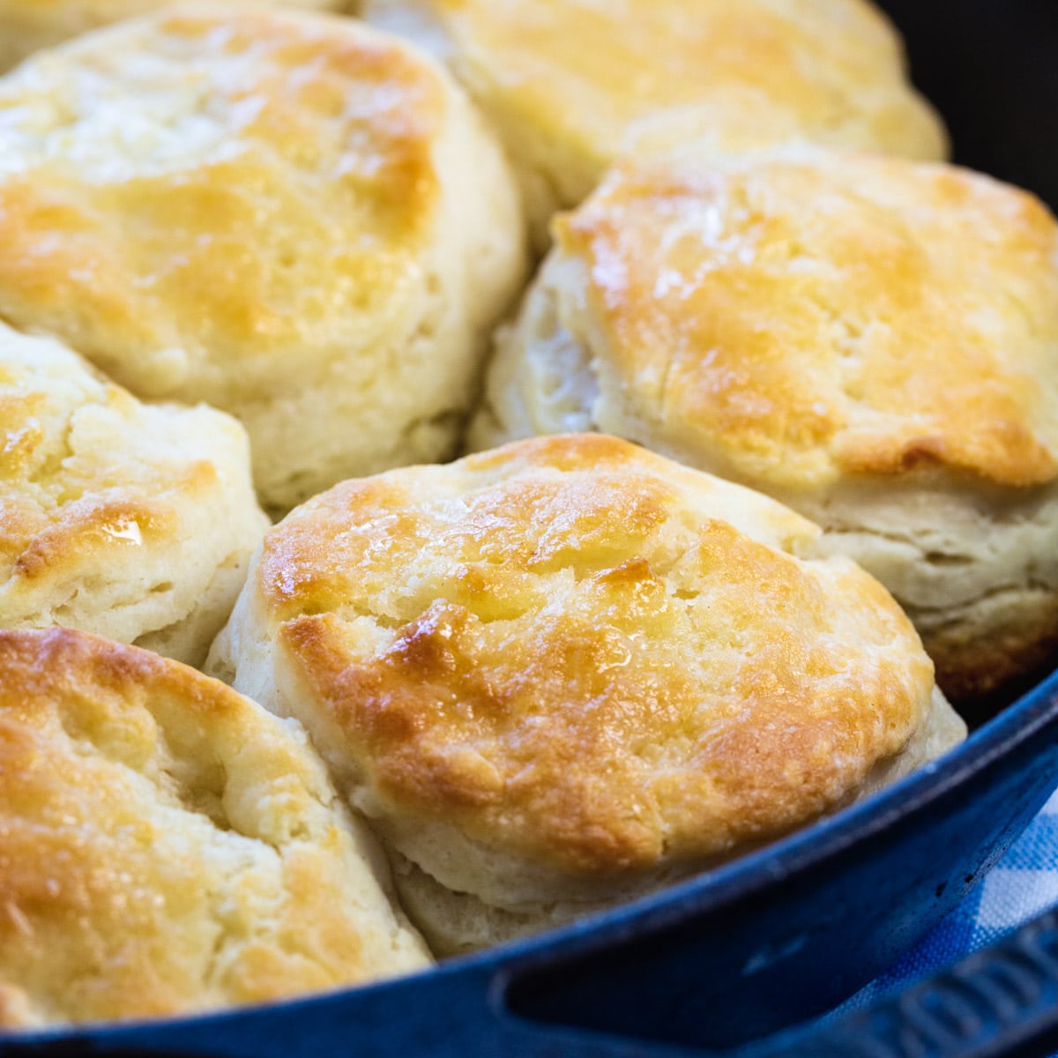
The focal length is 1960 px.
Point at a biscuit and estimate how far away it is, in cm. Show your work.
Pixel: (573, 673)
Opposite edges: (219, 641), (959, 720)
Span in the image = sqrt((959 - 219)**2 + (720 - 641)**2) = 744 px
Actual span ~ 7.3 cm
Distance from the camera = focal length * actual span / span in the image = 1960 * 7.3 / 744 = 19.2 cm
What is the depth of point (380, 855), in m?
0.189
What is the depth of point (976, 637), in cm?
23.4
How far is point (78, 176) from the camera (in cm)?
24.3
